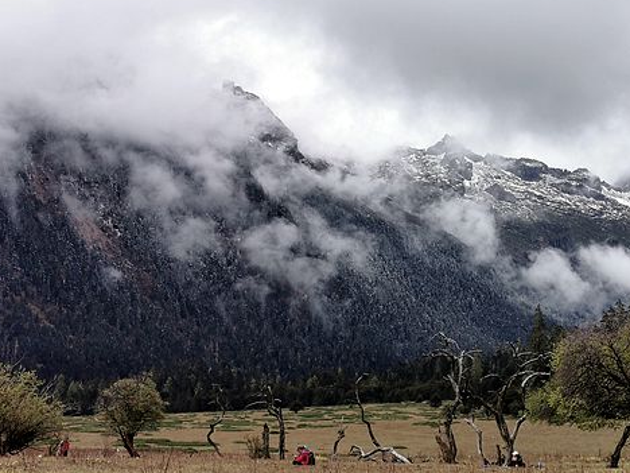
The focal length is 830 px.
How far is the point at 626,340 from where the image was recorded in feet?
155

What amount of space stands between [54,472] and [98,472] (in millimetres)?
2053

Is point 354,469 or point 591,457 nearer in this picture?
point 354,469

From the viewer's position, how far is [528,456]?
242ft

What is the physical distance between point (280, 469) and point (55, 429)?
28219mm

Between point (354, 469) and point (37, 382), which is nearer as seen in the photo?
point (354, 469)

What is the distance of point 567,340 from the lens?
5034cm

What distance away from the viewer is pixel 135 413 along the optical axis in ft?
251

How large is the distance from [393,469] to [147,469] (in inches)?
417

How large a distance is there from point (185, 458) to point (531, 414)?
34.1 m

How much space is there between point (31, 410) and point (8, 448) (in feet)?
10.2

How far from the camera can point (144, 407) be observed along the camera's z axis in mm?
76679

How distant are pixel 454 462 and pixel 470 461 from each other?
275 cm

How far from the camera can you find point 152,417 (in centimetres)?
7765

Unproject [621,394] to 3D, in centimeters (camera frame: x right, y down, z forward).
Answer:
(1807, 935, 4666)

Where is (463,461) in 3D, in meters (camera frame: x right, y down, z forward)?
(9.89, 14.97, 53.69)

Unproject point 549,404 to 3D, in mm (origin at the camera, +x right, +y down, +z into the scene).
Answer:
(16494, 11873, 56138)

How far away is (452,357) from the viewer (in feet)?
178

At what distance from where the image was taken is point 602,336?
4875cm

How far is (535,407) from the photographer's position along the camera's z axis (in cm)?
6708
